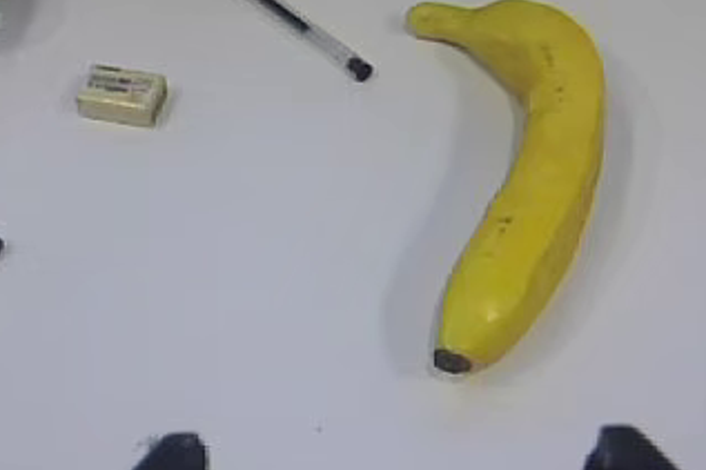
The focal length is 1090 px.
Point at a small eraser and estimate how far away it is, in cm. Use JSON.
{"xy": [123, 96], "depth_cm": 45.5}
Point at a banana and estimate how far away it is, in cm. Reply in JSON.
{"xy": [535, 50], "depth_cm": 44.3}
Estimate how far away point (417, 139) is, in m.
0.46
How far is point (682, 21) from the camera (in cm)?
50.6
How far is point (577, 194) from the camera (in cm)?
39.5
